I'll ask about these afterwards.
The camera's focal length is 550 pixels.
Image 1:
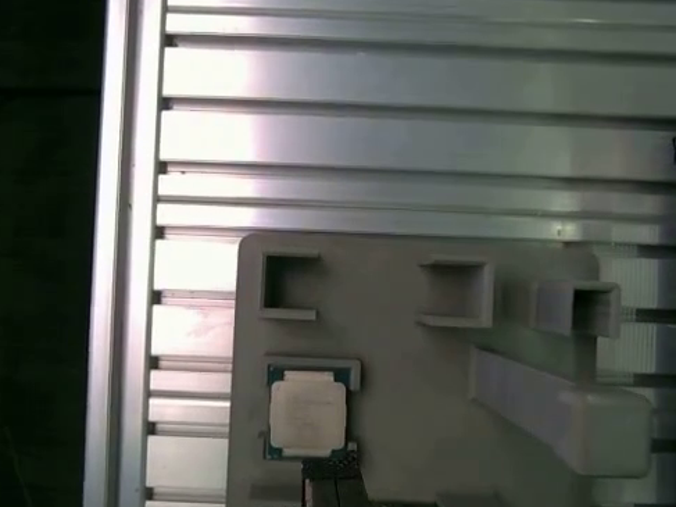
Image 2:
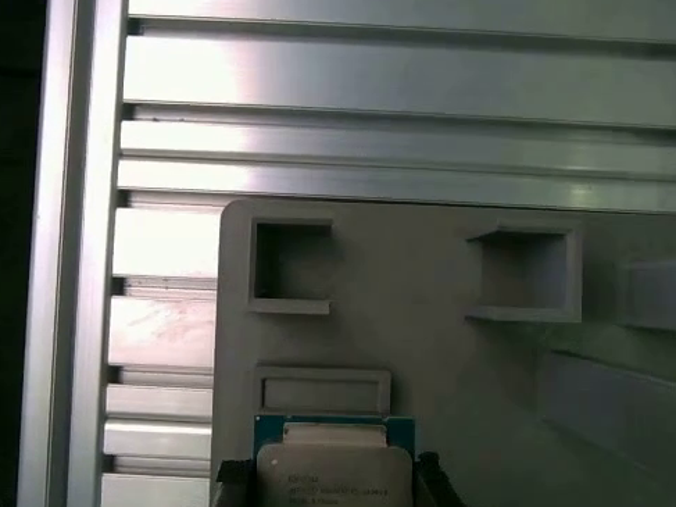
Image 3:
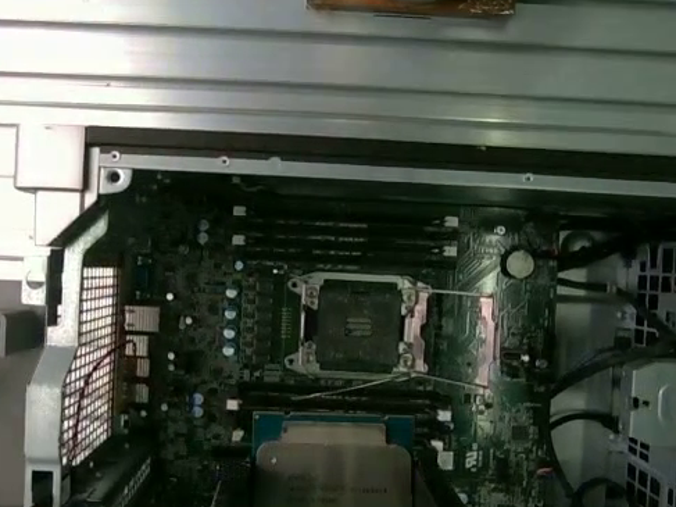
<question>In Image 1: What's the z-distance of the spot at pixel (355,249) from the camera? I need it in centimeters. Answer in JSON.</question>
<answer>{"result_cm": 33.3}</answer>
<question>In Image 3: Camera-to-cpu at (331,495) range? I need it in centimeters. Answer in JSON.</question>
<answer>{"result_cm": 14.8}</answer>
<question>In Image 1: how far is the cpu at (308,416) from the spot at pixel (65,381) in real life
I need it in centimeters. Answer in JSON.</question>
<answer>{"result_cm": 100.5}</answer>
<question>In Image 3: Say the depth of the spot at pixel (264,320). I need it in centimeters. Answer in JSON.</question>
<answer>{"result_cm": 38.7}</answer>
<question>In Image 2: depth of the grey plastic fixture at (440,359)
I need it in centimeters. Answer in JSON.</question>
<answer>{"result_cm": 24.3}</answer>
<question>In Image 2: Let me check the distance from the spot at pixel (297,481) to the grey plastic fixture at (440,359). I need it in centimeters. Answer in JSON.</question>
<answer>{"result_cm": 11.3}</answer>
